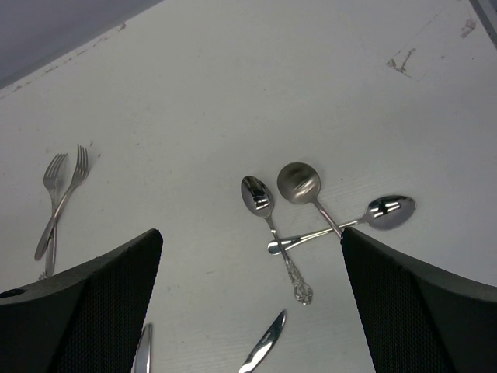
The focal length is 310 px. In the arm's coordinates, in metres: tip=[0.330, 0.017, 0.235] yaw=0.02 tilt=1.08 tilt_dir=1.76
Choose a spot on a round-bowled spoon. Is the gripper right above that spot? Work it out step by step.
Round-bowled spoon: at (299, 182)
Where the gripper would land: (311, 239)
Error right in the image: about -0.008 m
Error up in the image: about 0.063 m
Image right, in the arm's axes = (cos(yaw), sin(yaw)) = (cos(0.02), sin(0.02)) = (1.000, 0.020)
Image up, in the arm's axes = (-sin(yaw), cos(yaw)) = (-0.020, 1.000)
Move = error right * image right + error up * image up = -0.008 * (1.000, 0.020) + 0.063 * (-0.020, 1.000) = (-0.009, 0.063) m
Goal = tip + move = (0.330, 0.017) + (-0.009, 0.063) = (0.321, 0.080) m
Distance to move = sqrt((-0.009)^2 + 0.063^2) = 0.064 m
Lined up (within 0.02 m)? 0.064 >= 0.02, so no
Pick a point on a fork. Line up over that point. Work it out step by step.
Fork: at (81, 170)
Where the gripper would land: (311, 239)
Error right in the image: about -0.348 m
Error up in the image: about 0.107 m
Image right, in the arm's axes = (cos(yaw), sin(yaw)) = (cos(0.02), sin(0.02)) = (1.000, 0.020)
Image up, in the arm's axes = (-sin(yaw), cos(yaw)) = (-0.020, 1.000)
Move = error right * image right + error up * image up = -0.348 * (1.000, 0.020) + 0.107 * (-0.020, 1.000) = (-0.350, 0.100) m
Goal = tip + move = (0.330, 0.017) + (-0.350, 0.100) = (-0.020, 0.117) m
Distance to move = sqrt((-0.350)^2 + 0.100^2) = 0.364 m
Lined up already (within 0.02 m)? 0.364 >= 0.02, so no
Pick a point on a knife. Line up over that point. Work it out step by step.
Knife: at (266, 343)
Where the gripper would land: (311, 239)
Error right in the image: about -0.054 m
Error up in the image: about -0.121 m
Image right, in the arm's axes = (cos(yaw), sin(yaw)) = (cos(0.02), sin(0.02)) = (1.000, 0.020)
Image up, in the arm's axes = (-sin(yaw), cos(yaw)) = (-0.020, 1.000)
Move = error right * image right + error up * image up = -0.054 * (1.000, 0.020) + (-0.121) * (-0.020, 1.000) = (-0.052, -0.122) m
Goal = tip + move = (0.330, 0.017) + (-0.052, -0.122) = (0.278, -0.105) m
Distance to move = sqrt((-0.052)^2 + (-0.122)^2) = 0.133 m
Lined up already (within 0.02 m)? 0.133 >= 0.02, so no
